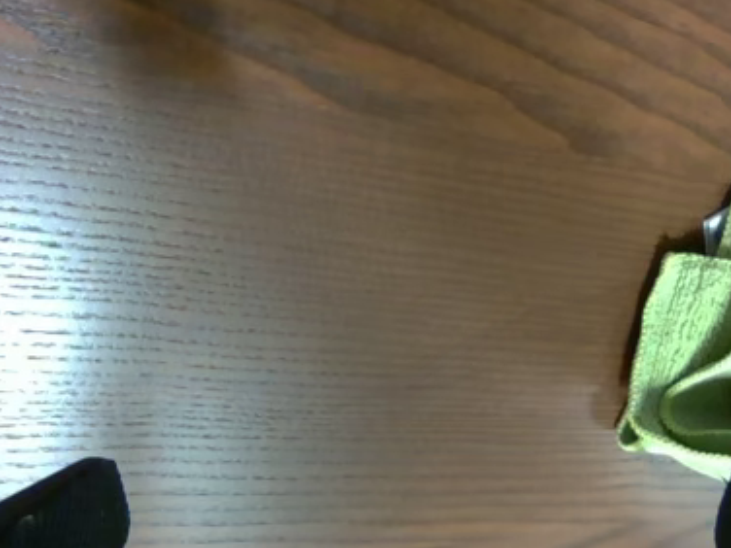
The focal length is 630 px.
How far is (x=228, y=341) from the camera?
0.207 m

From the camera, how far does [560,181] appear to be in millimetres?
220

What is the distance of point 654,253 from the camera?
24.7 cm

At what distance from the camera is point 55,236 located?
7.05 inches

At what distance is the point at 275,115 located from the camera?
18.2cm

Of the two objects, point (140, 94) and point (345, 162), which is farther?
point (345, 162)

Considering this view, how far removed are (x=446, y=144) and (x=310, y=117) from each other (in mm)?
45

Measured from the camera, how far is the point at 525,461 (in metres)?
0.274

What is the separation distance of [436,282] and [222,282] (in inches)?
2.86

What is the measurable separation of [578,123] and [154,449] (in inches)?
7.12

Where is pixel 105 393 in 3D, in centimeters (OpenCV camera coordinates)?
(-8.0, 3.7, 20.3)

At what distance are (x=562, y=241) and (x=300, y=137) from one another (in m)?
0.106

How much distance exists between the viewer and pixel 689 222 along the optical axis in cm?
24.6

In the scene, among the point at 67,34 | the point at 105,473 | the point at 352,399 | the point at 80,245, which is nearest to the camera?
the point at 105,473

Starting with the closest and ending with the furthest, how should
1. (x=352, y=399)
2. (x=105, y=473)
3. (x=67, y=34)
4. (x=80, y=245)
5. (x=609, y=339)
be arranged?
(x=105, y=473), (x=67, y=34), (x=80, y=245), (x=352, y=399), (x=609, y=339)

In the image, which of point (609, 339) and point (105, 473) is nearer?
point (105, 473)

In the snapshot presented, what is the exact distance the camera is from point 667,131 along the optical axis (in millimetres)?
225

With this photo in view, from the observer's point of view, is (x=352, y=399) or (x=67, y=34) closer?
(x=67, y=34)

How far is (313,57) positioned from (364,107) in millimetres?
21

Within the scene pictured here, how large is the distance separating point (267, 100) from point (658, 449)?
0.212 meters

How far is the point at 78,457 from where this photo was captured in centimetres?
21.1

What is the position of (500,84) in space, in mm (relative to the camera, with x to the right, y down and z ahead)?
(43, -60, 198)

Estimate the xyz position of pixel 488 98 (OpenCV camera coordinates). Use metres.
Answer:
(0.040, -0.056, 0.199)
